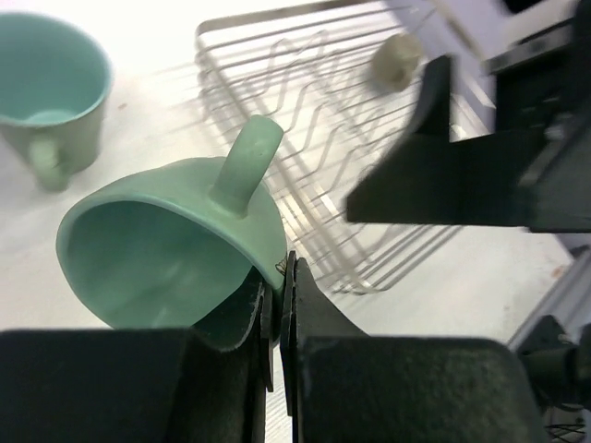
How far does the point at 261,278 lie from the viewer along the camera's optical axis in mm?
115

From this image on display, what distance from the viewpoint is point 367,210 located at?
0.181 metres

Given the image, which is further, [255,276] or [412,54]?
[412,54]

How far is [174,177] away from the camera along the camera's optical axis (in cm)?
12.0

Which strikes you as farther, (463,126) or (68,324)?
(463,126)

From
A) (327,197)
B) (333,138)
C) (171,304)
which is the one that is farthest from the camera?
(333,138)

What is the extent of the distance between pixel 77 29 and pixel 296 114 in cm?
26.9

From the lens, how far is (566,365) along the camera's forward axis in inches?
16.35

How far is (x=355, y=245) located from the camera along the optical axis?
1.477ft

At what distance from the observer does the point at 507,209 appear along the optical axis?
0.185 m

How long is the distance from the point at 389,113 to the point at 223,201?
0.512m

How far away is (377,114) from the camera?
554 mm

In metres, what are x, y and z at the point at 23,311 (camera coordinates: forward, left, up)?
(0.300, 0.235, -0.074)

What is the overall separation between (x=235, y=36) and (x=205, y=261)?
1.460 feet

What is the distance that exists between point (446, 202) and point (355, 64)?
1.470 feet

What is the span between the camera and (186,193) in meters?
0.111

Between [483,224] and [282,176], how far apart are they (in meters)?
0.181

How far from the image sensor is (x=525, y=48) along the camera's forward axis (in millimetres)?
187

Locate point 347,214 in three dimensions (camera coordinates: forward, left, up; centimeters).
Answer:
(17.8, -2.3, 0.5)

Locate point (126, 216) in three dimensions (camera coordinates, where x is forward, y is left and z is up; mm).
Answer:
(142, 70, 3)

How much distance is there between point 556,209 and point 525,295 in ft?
1.736

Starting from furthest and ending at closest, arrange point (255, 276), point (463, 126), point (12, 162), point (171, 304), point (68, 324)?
point (463, 126)
point (12, 162)
point (68, 324)
point (171, 304)
point (255, 276)

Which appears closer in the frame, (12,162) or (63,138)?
(63,138)
